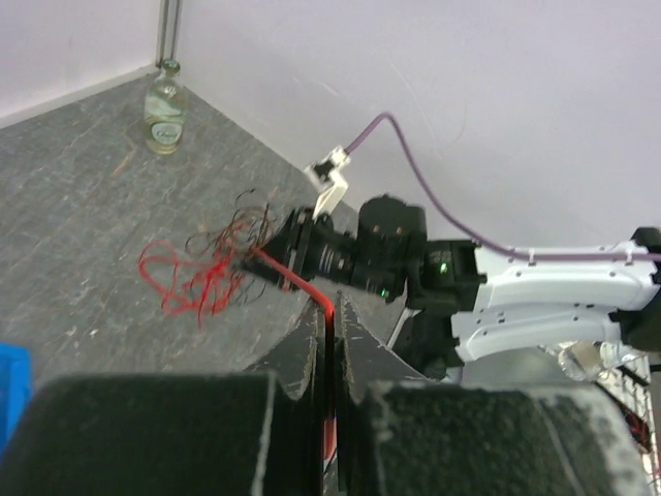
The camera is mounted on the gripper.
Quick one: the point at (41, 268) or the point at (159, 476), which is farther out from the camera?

point at (41, 268)

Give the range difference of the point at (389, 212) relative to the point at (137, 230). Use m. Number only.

-0.218

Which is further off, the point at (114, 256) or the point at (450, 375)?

point at (450, 375)

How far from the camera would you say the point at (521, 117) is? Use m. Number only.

0.657

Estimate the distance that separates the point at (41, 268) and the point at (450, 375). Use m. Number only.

0.650

